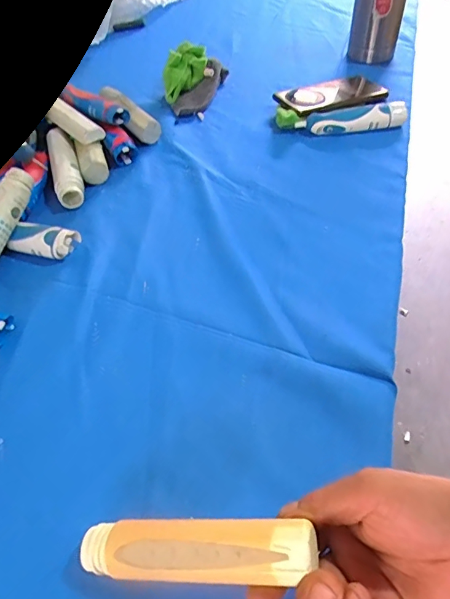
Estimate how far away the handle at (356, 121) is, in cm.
63.3
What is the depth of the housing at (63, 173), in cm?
59.3
